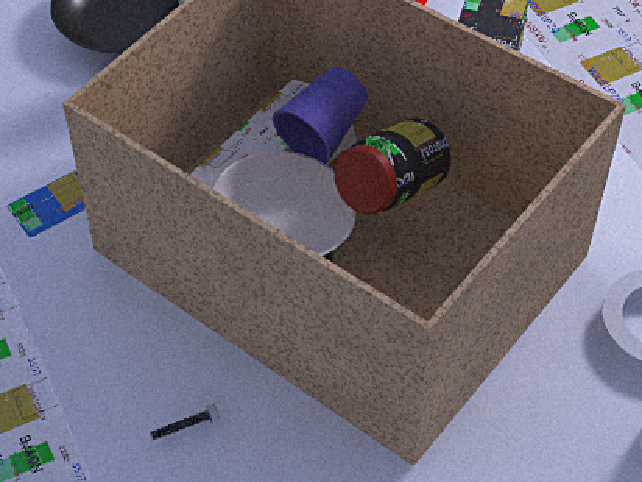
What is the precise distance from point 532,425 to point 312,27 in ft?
1.519

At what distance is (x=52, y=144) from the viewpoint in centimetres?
145.6

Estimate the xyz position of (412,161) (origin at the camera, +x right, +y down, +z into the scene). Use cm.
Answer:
(8.5, -7.4, 125.7)

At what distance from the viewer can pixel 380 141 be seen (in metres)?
1.253

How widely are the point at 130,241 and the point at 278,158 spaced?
167 mm

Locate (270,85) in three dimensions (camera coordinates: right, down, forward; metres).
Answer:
(-0.057, -0.174, 1.490)

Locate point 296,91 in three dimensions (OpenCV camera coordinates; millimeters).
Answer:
(-25, -157, 1404)

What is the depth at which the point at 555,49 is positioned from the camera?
2.491 m

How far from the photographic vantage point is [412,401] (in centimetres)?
113.9

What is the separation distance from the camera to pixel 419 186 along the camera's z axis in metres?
1.275

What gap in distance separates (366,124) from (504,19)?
190 mm

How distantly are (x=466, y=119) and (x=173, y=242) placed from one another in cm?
32.0

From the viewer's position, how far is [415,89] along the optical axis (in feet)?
4.433

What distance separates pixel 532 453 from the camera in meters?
1.228

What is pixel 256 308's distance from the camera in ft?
3.978

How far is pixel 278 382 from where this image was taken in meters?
1.271
